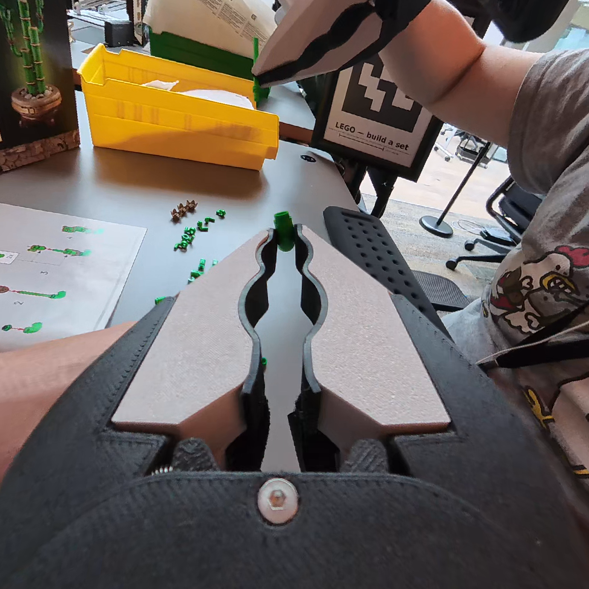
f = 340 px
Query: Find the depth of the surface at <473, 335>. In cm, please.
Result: 40 cm
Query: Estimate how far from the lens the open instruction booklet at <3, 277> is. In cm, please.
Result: 29 cm
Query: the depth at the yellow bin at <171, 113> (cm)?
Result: 48 cm
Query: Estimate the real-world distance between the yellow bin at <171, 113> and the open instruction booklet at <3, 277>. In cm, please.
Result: 33 cm
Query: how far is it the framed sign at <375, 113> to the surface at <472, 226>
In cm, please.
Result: 229 cm
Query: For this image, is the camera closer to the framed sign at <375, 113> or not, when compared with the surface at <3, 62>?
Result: no
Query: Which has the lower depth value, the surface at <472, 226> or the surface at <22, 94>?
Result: the surface at <22, 94>
